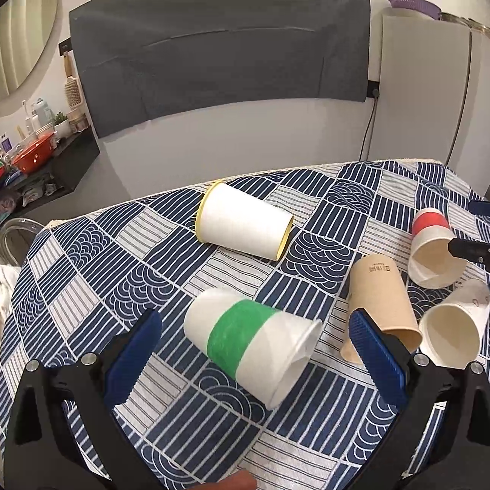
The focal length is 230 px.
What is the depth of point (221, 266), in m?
0.259
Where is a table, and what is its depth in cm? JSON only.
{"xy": [78, 241], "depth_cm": 29.8}
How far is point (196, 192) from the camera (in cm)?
35.7
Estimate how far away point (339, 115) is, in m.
0.865
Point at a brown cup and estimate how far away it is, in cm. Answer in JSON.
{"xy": [383, 302], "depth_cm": 15.1}
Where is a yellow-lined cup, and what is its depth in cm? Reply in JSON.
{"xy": [244, 222], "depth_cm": 23.0}
